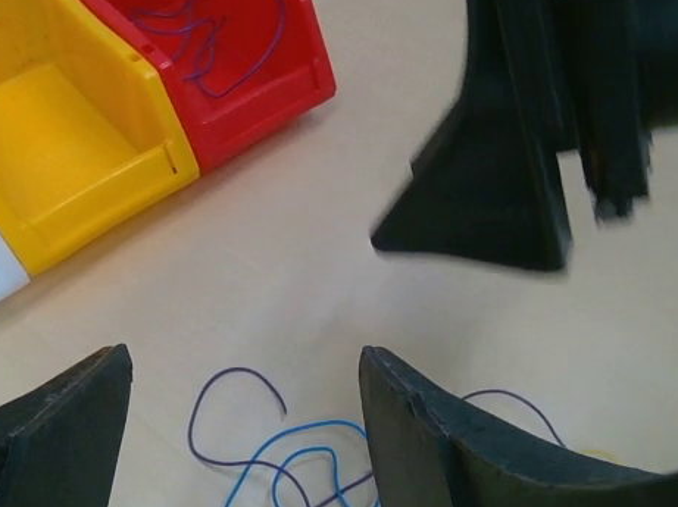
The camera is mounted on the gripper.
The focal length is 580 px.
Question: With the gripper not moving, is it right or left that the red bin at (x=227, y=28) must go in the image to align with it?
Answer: right

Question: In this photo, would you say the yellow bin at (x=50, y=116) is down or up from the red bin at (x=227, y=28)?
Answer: down

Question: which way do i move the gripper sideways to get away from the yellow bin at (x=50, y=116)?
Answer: right

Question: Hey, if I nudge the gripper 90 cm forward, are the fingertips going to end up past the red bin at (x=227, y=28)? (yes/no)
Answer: yes

